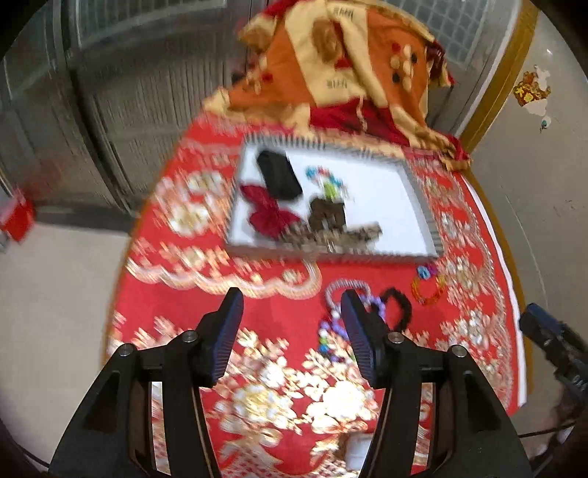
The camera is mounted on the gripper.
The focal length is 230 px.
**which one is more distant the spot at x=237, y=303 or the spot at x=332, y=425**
spot at x=332, y=425

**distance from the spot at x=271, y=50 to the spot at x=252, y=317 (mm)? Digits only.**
582

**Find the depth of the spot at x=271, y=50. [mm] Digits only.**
412

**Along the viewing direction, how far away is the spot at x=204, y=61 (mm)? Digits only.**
537

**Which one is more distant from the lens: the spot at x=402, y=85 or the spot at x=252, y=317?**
spot at x=402, y=85

